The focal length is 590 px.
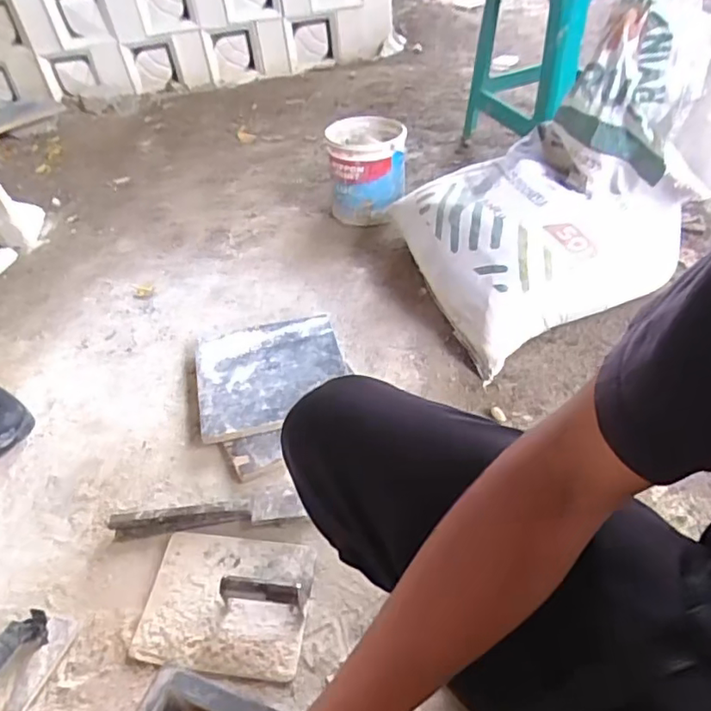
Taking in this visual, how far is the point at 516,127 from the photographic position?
5.925ft

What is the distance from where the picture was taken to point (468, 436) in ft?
1.558

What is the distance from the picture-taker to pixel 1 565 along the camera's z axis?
785 millimetres

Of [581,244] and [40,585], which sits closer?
[40,585]

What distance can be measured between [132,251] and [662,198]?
1049 mm

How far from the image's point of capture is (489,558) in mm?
353

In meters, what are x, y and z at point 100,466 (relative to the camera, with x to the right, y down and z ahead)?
(-0.381, 0.167, 0.882)

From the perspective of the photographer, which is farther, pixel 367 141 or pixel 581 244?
pixel 367 141

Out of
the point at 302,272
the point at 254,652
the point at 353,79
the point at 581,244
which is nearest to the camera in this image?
the point at 254,652

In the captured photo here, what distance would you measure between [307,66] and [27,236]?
4.000 ft

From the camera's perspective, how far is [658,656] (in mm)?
347

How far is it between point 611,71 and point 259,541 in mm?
876

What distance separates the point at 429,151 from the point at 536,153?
652 mm

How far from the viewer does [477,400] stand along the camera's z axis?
3.197 ft

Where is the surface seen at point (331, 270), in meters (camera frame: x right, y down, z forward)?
(-0.049, -0.175, 1.219)

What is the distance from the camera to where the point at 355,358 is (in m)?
1.067

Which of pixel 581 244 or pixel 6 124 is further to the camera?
pixel 6 124

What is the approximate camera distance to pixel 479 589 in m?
0.355

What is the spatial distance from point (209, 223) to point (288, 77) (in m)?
0.969

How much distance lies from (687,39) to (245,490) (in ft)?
3.217

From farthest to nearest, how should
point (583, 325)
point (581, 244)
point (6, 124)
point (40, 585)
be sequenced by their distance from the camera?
point (6, 124) → point (583, 325) → point (581, 244) → point (40, 585)

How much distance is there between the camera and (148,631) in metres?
0.724

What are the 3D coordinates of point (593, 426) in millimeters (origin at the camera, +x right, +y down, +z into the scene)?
(142, 42, 352)
